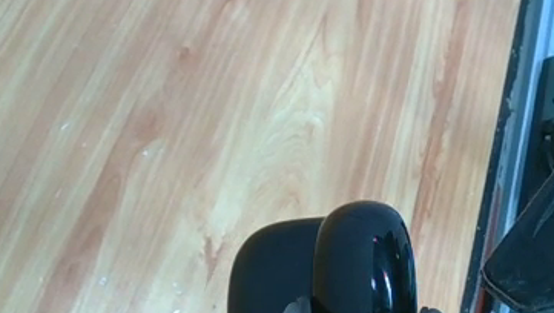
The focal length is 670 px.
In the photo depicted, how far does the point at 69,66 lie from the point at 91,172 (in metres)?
0.052

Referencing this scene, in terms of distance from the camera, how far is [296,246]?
156mm

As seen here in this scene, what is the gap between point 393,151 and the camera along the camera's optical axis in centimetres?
47.0

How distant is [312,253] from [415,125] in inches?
13.97

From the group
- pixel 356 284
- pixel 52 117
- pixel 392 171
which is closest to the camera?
pixel 356 284

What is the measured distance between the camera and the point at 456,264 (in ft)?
1.582

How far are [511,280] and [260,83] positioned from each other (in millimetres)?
303

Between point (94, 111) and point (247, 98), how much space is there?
0.307ft

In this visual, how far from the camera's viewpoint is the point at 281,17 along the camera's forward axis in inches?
17.16

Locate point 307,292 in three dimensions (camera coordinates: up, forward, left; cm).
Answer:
(-3.1, 14.8, -0.7)

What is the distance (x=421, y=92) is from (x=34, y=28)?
27.6cm

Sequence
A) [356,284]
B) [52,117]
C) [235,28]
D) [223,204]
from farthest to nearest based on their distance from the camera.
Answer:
[235,28], [223,204], [52,117], [356,284]

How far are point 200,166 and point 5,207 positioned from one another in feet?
0.334

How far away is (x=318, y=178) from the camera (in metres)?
0.420

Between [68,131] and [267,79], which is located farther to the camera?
[267,79]

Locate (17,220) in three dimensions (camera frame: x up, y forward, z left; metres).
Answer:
(-0.029, 0.310, 0.113)

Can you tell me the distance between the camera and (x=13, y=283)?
0.989 feet

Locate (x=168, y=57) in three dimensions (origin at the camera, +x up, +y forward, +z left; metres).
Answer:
(0.052, 0.378, 0.057)

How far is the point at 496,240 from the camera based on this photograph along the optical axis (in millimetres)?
517

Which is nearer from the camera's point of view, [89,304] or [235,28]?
[89,304]

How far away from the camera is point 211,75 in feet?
1.284

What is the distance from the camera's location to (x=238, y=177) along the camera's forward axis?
1.263ft

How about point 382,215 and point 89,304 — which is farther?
point 89,304
